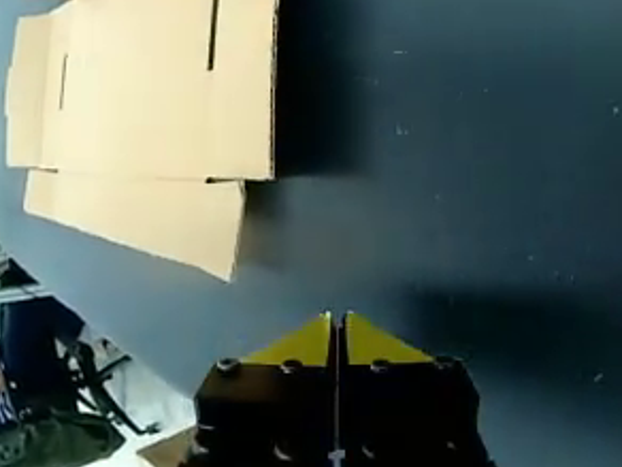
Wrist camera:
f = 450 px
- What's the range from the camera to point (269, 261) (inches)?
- 6.8 in from the camera.
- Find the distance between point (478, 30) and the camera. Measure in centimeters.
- About 11.2 cm from the camera.
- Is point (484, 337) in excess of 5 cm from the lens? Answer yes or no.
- yes
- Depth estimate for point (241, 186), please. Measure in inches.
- I'd say 6.3 in.
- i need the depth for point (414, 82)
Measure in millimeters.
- 127 mm.
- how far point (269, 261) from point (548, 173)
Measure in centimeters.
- The distance is about 10.7 cm.
